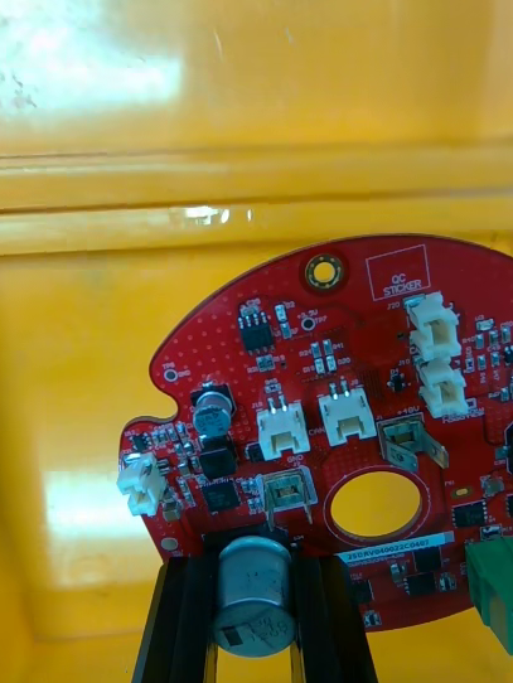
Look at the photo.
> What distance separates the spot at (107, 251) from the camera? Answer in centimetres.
It's about 25.0 centimetres away.
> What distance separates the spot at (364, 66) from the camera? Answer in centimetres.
It's about 23.2 centimetres away.
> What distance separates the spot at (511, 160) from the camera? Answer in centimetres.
It's about 18.8 centimetres away.
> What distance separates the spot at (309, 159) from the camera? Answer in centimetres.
It's about 18.4 centimetres away.
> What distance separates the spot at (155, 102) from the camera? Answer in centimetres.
It's about 23.1 centimetres away.
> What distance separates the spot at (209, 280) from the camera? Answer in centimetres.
It's about 26.1 centimetres away.
